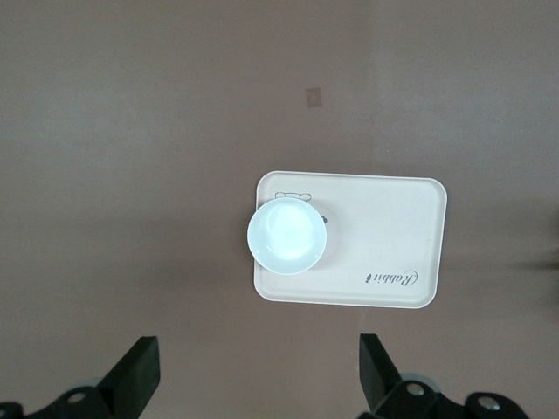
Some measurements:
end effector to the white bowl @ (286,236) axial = 15 in
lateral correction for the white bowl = Right
